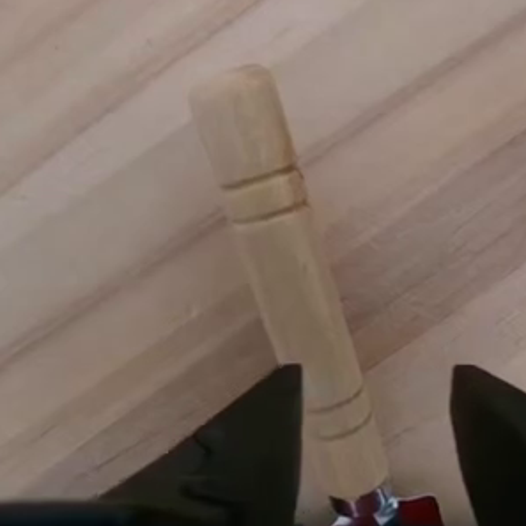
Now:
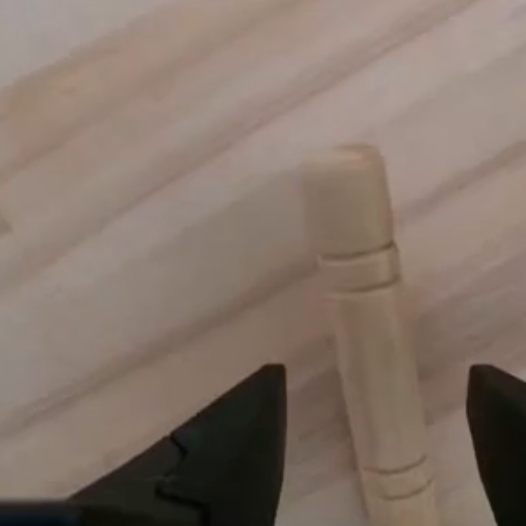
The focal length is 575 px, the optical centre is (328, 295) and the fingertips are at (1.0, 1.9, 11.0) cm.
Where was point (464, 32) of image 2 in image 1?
out of view
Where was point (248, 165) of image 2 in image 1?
[156, 110]
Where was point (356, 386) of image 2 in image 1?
[274, 318]
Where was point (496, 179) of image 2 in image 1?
[418, 104]
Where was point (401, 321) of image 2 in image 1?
[312, 246]
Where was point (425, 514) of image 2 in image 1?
[368, 453]
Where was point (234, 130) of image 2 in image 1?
[138, 74]
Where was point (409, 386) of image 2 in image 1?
[332, 313]
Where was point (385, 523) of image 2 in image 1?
[325, 465]
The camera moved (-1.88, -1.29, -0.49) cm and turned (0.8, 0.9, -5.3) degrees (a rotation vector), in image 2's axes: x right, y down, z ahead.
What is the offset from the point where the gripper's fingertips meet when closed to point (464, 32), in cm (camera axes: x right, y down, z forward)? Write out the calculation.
Same point in image 1: out of view, so can't triangulate
Depth by eye ≈ 14.0 cm
Right of the camera = (x - centre x) * depth / focal length = (464 - 328) * 14.0 / 575 = 3.3 cm
Down from the camera = (y - centre y) * depth / focal length = (32 - 295) * 14.0 / 575 = -6.4 cm
Offset = (right, down, depth) - fingertips = (3.3, -6.4, 14.0) - (1.0, 1.9, 11.0) = (2.3, -8.3, 3.0) cm
Is that point where the fingertips would close? no
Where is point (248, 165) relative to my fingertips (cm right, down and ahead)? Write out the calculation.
Same point in image 1: (156, 110)
Lens distortion: small
With the camera's turn undone = (156, 110) rotated by (-0.8, -0.9, 5.3) degrees = (164, 103)
Disparity in x = 164 - 248 = -84 px
Pixels from centre = 164 - 328 = -164 px
Depth = (focal length * move right - pixels from centre * move ahead) / disparity = (575 * (-1.88) - (-164) * (-0.49)) / (-84) = (-1081 - 80.36) / (-84) = -1161.36 / (-84) = 13.8 cm
Right of the camera = (x - centre x) * depth / focal length = (248 - 328) * 13.8 / 575 = -1.9 cm
Down from the camera = (y - centre y) * depth / focal length = (165 - 295) * 13.8 / 575 = -3.1 cm
Offset = (right, down, depth) - fingertips = (-1.9, -3.1, 13.8) - (1.0, 1.9, 11.0) = (-2.9, -5.0, 2.8) cm
Is that point where the fingertips would close? no
